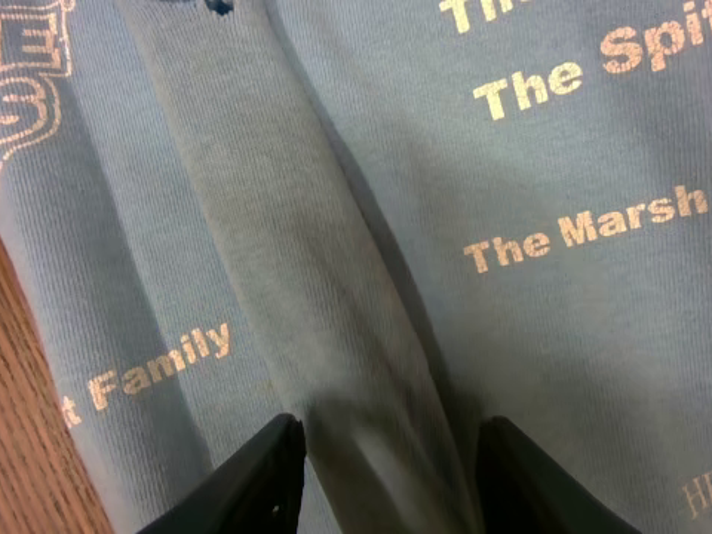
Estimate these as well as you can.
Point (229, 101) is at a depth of 105 mm.
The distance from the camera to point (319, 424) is 101 mm.
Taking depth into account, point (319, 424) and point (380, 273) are 34 mm apart.
